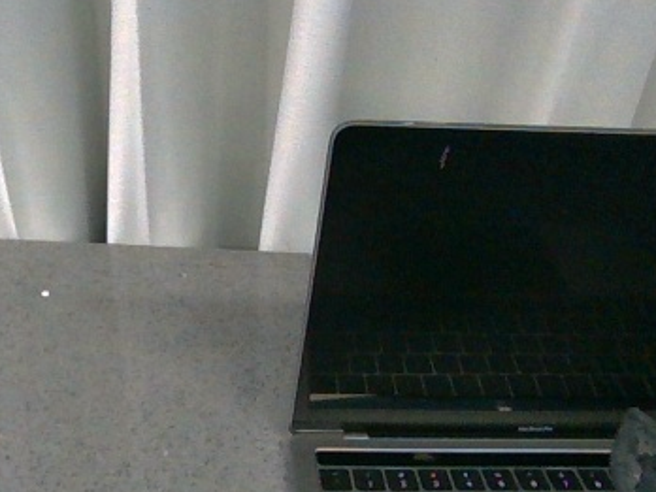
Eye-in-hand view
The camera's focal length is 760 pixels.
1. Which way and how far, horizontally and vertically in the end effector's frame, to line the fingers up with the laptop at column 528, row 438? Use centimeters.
Right: 18.1 cm, down: 25.2 cm.
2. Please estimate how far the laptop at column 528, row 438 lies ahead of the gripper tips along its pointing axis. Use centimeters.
27.7 cm.
